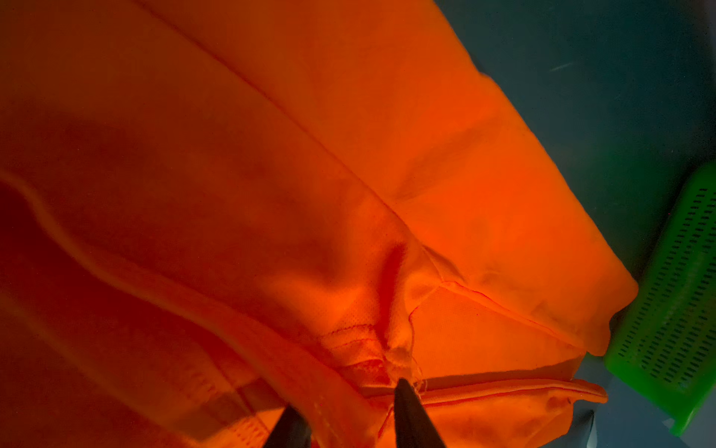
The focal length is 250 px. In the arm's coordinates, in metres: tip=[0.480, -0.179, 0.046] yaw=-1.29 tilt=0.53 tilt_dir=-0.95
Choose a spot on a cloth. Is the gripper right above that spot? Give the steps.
Cloth: pixel (294, 220)
Where the gripper would land: (323, 340)
Error right in the picture ≈ -0.009 m
Error up in the picture ≈ 0.054 m
Picture right, in the arm's axes = (cos(yaw), sin(yaw)) = (cos(-1.29), sin(-1.29)) = (0.277, -0.961)
Picture up, in the arm's axes = (-sin(yaw), cos(yaw)) = (0.961, 0.277)
Move = error right × picture right + error up × picture up = -0.009 × (0.277, -0.961) + 0.054 × (0.961, 0.277) = (0.049, 0.024) m
Target = tip + move = (0.480, -0.179) + (0.049, 0.024) = (0.529, -0.155) m
Length of the move = √(0.049² + 0.024²) = 0.055 m
Lined up (within 0.02 m)? 0.055 ≥ 0.02, so no
